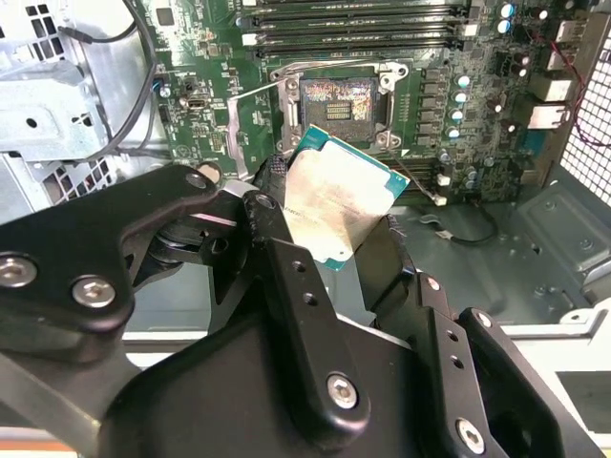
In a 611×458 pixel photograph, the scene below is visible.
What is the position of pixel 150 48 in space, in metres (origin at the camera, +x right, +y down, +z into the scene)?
(-0.108, -0.127, 0.265)

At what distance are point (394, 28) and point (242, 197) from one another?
0.211 metres

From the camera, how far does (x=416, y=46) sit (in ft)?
0.882

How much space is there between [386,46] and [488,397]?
9.68 inches

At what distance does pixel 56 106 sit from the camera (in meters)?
0.218

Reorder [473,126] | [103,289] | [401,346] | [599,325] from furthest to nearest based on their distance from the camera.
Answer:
[473,126], [599,325], [401,346], [103,289]

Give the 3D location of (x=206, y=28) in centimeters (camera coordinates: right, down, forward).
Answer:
(-6.9, -14.1, 26.6)

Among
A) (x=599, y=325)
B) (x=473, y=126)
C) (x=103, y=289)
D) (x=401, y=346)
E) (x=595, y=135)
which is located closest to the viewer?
(x=103, y=289)

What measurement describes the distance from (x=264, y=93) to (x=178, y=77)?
0.067 m

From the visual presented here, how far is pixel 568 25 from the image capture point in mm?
246

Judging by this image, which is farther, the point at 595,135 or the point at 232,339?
the point at 595,135

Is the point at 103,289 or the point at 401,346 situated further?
the point at 401,346

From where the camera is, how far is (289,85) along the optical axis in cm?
28.1

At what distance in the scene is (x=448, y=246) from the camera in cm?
30.6

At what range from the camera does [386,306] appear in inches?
4.70

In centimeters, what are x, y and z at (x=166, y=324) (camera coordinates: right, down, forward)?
(-8.6, 6.1, 23.7)

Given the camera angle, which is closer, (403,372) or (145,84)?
(403,372)

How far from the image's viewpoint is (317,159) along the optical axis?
0.137 metres

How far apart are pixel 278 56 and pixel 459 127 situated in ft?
0.502

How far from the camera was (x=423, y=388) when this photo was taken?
7.8cm

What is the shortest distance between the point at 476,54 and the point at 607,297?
0.593 ft

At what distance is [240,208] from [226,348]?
54 mm

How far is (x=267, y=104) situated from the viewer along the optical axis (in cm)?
29.7
